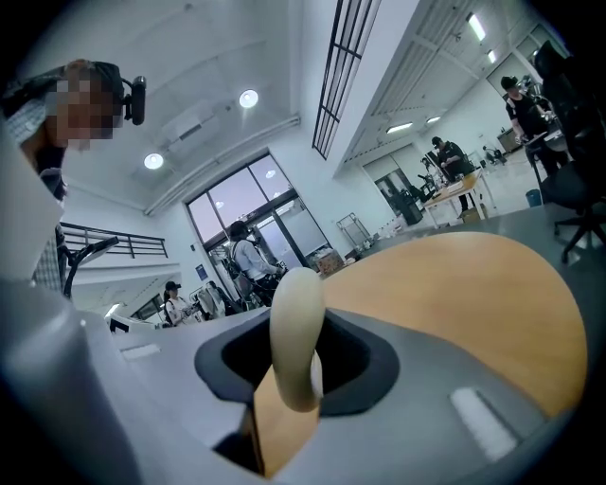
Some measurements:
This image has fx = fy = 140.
I'm checking: the surface at (417, 199) further than 7 ft from the camera? (yes/no)
Answer:
Yes
Check whether the surface at (169, 236) lies at a greater depth than the surface at (371, 280). (yes/no)
Answer:
Yes
quick q: the surface at (254, 221) under 7 ft from the cam? (yes/no)
Answer:
No
distance camera the surface at (221, 170)
Measure in feet.
Answer:
11.6 ft from the camera.
Could you estimate how far the surface at (402, 239) is from the camera (feet)?
Answer:
The depth is 9.2 ft.
Estimate depth: the surface at (217, 273). Measure in feet.
Answer:
I'd estimate 11.7 ft.
From the surface at (371, 280), how far is the surface at (402, 239) (feet)?
Answer:
About 10.0 ft apart.
